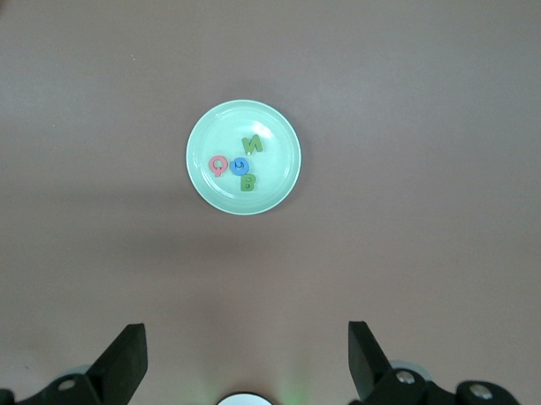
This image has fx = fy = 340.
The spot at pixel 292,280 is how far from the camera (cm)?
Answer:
~65.5 cm.
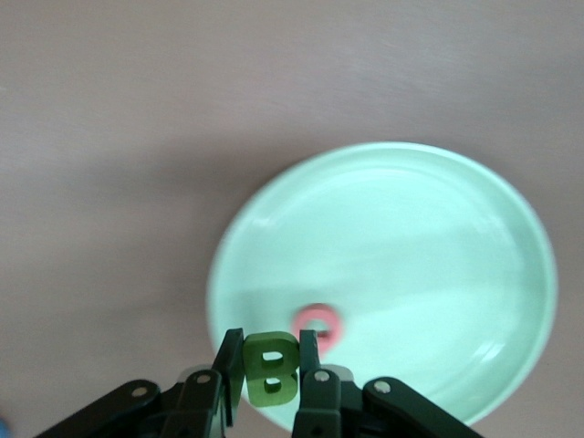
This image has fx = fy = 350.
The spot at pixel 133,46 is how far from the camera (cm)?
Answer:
~19.5 cm.
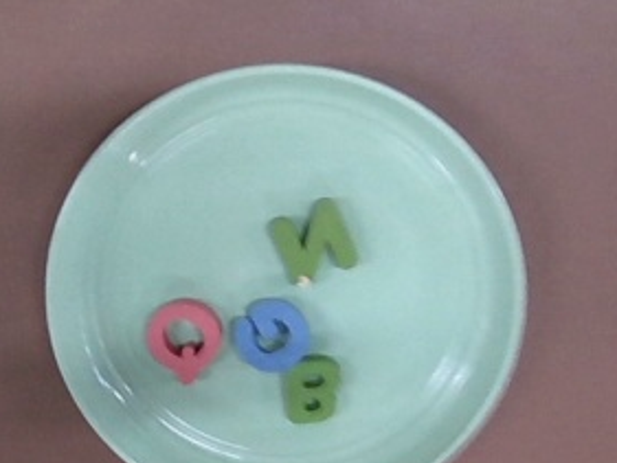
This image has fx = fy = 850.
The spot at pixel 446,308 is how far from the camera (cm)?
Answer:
~37.4 cm.
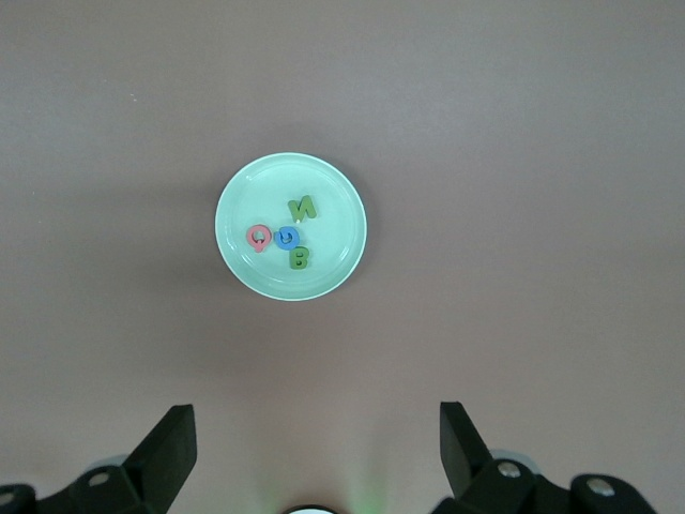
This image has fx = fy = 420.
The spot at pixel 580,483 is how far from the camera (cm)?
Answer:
~9.7 cm.
